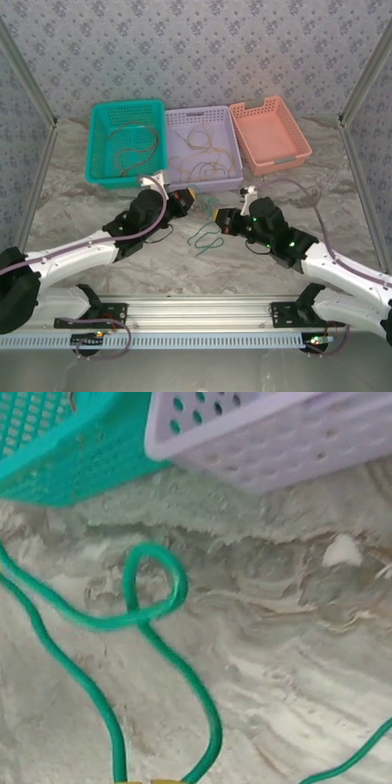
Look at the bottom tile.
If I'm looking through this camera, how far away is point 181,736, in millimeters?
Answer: Point 181,736 sits about 314 millimeters away.
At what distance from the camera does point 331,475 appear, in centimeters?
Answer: It's 30.0 centimeters away.
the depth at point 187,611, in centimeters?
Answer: Roughly 34.3 centimeters from the viewpoint.
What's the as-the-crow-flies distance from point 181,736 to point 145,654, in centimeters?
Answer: Looks like 6.7 centimeters.
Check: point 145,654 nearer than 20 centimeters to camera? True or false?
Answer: False
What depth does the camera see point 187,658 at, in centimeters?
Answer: 33.0 centimeters.
